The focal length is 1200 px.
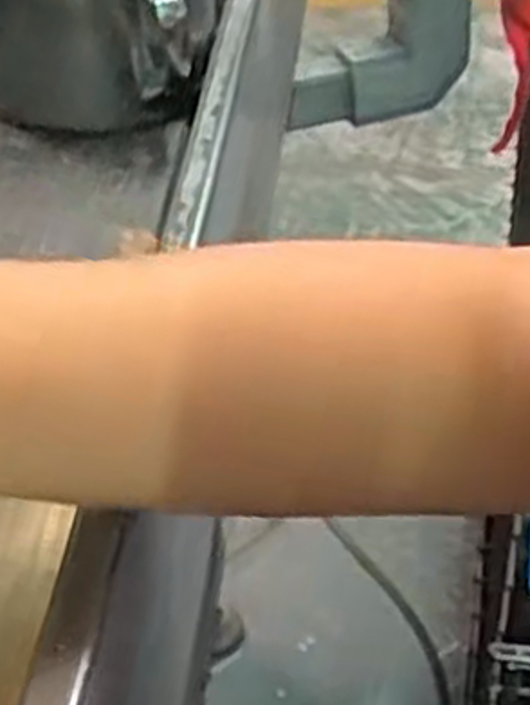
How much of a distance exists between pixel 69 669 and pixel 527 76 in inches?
20.87

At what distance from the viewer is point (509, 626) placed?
2.680 feet

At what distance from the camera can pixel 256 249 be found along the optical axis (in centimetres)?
35.6

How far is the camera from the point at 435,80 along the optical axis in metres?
1.19

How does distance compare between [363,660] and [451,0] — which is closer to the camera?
[451,0]

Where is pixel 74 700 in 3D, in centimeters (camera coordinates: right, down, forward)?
(-5.3, 9.6, 32.8)

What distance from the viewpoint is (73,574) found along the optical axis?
13.72 inches

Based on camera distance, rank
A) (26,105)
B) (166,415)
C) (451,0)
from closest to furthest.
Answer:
1. (166,415)
2. (26,105)
3. (451,0)

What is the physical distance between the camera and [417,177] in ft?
7.63

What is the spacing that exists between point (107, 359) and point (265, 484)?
0.217 ft

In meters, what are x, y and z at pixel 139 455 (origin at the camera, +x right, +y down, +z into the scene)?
(-0.034, 0.028, 0.329)

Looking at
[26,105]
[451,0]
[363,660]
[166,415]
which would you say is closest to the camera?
[166,415]

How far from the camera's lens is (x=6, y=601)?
37.5cm

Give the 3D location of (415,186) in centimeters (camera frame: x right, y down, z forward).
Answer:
(28.7, -31.3, 231.6)

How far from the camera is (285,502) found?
365 mm

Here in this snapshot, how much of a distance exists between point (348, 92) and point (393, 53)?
0.06 metres

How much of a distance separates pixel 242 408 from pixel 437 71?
90.9cm

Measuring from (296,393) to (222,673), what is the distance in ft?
3.52

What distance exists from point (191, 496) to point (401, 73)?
89.1 centimetres

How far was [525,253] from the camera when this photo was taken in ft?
1.22

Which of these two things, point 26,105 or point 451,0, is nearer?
point 26,105

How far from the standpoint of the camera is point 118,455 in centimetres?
32.5
